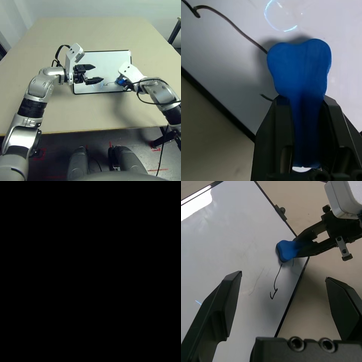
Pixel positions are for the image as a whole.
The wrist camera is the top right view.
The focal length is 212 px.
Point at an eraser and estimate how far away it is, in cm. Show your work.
Position in the image: (299, 72)
Endpoints: (299, 43), (299, 166)
Apparent span = 166 - 43 = 123 px
Real span ≈ 7.0 cm
Depth = focal length × real span / apparent span = 212 × 7.0 / 123 = 12.1 cm
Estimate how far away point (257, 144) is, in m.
0.089
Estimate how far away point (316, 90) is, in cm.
12.0
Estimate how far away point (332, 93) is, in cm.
14.5
